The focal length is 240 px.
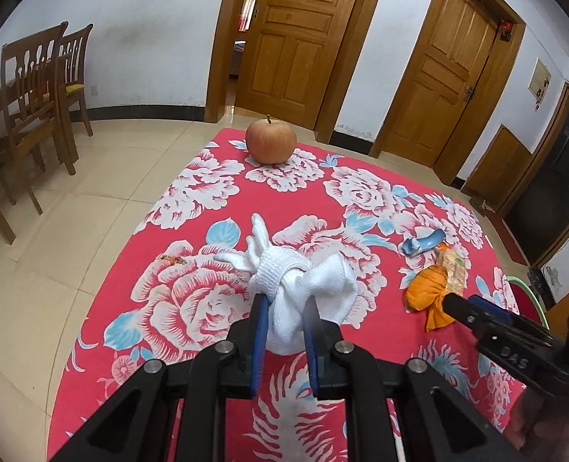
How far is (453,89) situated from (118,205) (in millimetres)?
2645

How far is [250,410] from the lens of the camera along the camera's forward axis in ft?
0.399

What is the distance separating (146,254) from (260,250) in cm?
12.2

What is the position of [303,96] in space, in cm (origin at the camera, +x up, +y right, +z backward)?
(110.8, 15.3, -173.1)

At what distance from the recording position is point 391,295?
21.3 centimetres

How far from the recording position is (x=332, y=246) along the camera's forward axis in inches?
9.58

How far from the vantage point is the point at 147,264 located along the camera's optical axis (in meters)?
0.180

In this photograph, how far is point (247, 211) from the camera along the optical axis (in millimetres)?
253

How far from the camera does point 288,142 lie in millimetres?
303

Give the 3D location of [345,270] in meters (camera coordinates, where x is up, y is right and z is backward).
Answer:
(-0.020, 0.031, -0.117)

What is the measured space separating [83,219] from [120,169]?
1.349ft

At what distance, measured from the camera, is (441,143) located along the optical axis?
1.915 m

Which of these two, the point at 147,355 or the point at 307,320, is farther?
the point at 147,355

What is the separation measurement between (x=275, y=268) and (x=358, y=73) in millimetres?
1740

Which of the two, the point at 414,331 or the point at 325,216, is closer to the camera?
the point at 414,331

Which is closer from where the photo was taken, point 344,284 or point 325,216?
point 344,284

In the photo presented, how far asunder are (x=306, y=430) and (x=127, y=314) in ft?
0.504

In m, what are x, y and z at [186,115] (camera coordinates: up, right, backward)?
(0.910, -0.766, -1.594)

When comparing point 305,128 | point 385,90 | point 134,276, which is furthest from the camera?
point 305,128

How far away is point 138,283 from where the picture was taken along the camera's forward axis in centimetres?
16.5

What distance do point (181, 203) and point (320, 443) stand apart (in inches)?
9.99

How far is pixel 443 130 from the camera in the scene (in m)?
1.804

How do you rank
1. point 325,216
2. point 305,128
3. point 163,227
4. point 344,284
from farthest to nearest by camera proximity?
point 305,128, point 325,216, point 163,227, point 344,284
